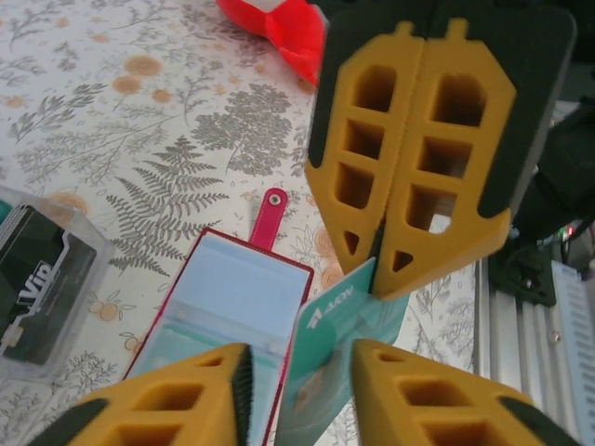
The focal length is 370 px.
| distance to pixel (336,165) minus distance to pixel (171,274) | -7.7 in |
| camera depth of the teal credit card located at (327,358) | 3.5 in |
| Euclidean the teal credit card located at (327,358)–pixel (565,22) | 3.3 in |
